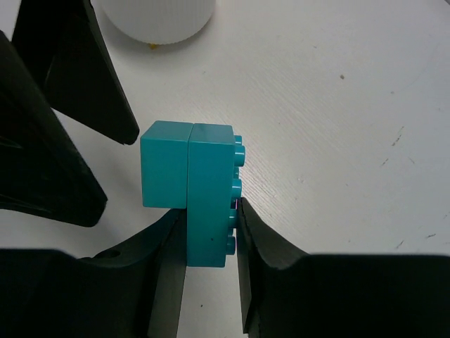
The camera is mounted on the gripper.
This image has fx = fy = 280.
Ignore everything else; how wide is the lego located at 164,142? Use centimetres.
Approximately 1.8 centimetres
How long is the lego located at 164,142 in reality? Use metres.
Approximately 0.040 metres
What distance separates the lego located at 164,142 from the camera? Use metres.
Approximately 0.110 metres
